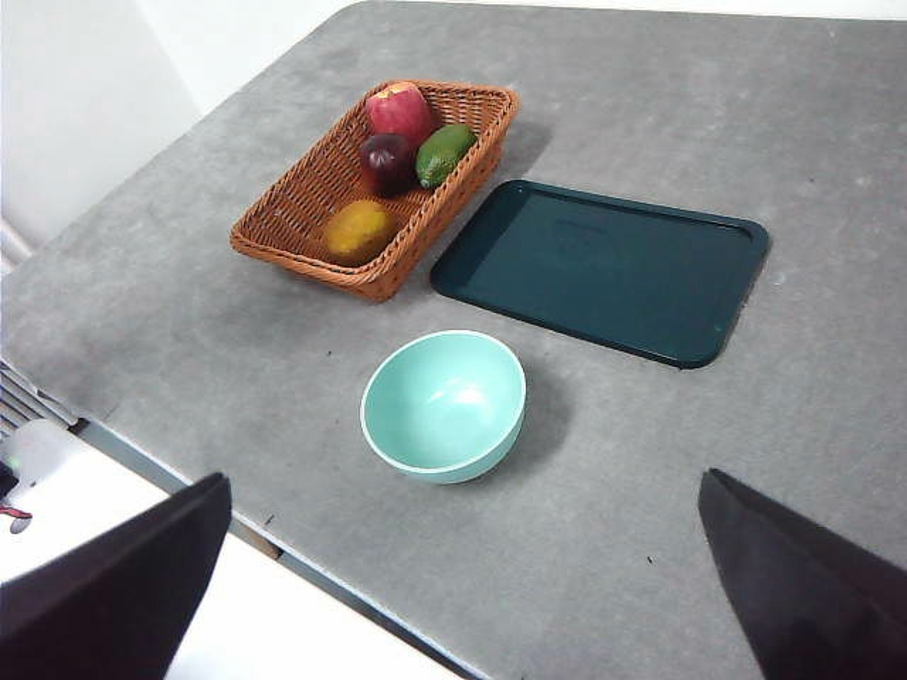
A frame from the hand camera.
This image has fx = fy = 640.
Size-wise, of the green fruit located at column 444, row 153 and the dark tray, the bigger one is the dark tray.
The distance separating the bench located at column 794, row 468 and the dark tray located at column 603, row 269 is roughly 22.6 cm.
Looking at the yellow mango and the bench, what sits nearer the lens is the bench.
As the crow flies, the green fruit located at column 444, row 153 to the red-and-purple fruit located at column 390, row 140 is 6.0 cm.
